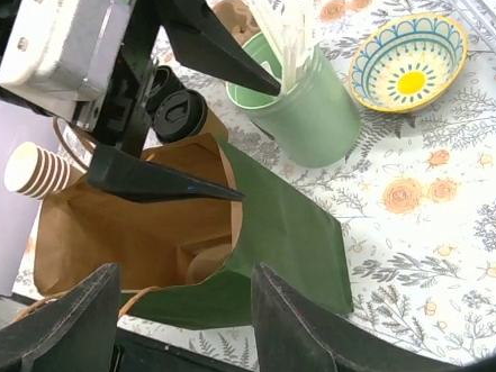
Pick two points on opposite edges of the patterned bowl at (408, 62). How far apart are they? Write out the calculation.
Real size ≈ 10.5 cm
Edges: (377, 31), (440, 94)
Size in the image = √((440 - 377)² + (94 - 31)²) = 89 px
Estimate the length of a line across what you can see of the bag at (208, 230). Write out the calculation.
Real size ≈ 30.8 cm
Edges: (36, 252), (330, 216)
Size in the image = √((330 - 36)² + (252 - 216)²) = 296 px
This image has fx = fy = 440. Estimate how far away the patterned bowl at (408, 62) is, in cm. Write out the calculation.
Distance from the camera = focal length × real size / size in the image = 440 × 10.5 / 89 = 51.9 cm
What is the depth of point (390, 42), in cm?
52.7
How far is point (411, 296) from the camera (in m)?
0.46
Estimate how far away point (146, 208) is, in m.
0.50
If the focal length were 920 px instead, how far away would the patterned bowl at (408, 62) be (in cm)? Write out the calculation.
Distance from the camera = focal length × real size / size in the image = 920 × 10.5 / 89 = 108.5 cm
